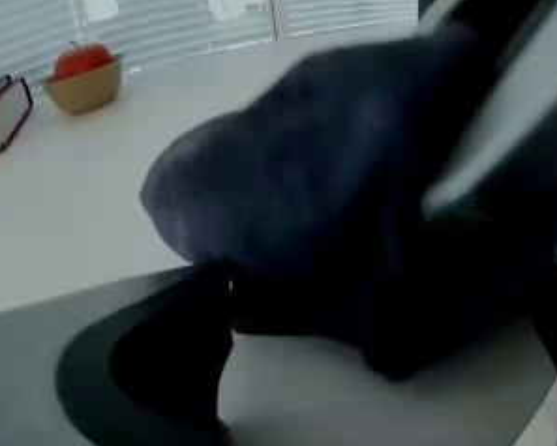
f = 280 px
Guess how far the spot at (261, 341) is from the lens. I need it in mm. Roughly is fine.
119
The spot at (381, 27) from the spot at (548, 118), distance (mm)? Roughly is fine.
736
Could you estimate how far the spot at (278, 248) is from the camera (mm)? Roughly is fine.
74
If you measured from the camera, how much farther would the spot at (381, 27) be than the spot at (426, 210) (mm)? Roughly is fine.
505
Checking: how far is the spot at (548, 118) from my camera right now (mm)? Roughly is fine.
42
Between the spot at (225, 57) and the spot at (261, 341), how far is it (mm)? Roughly is fine.
516
